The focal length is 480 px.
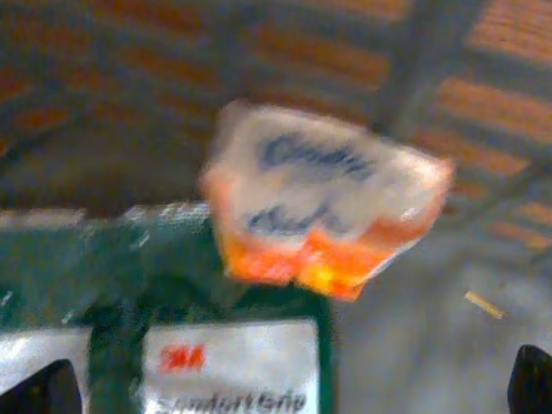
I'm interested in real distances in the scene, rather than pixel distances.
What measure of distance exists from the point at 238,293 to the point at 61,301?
0.062 m

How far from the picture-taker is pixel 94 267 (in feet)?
0.553

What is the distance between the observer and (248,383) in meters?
0.159

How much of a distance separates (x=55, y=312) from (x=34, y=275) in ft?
0.049

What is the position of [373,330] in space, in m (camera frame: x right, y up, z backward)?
(0.036, -0.045, -0.175)

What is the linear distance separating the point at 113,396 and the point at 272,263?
0.070 meters

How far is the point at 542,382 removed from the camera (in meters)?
0.074

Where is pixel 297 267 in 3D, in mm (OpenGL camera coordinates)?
(7, -21, -165)

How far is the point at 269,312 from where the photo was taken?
0.163m

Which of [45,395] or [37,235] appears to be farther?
[37,235]

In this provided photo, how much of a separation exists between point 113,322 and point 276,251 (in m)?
0.061

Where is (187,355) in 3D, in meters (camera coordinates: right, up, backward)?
(-0.030, -0.050, -0.161)

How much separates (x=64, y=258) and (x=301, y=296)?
3.30 inches

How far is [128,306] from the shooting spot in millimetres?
165

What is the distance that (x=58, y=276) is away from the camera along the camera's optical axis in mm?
168

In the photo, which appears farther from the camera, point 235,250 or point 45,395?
point 235,250

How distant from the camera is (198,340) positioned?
162 millimetres

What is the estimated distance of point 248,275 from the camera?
0.165 m

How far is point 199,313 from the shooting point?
163 mm

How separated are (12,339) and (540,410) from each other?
16.3cm
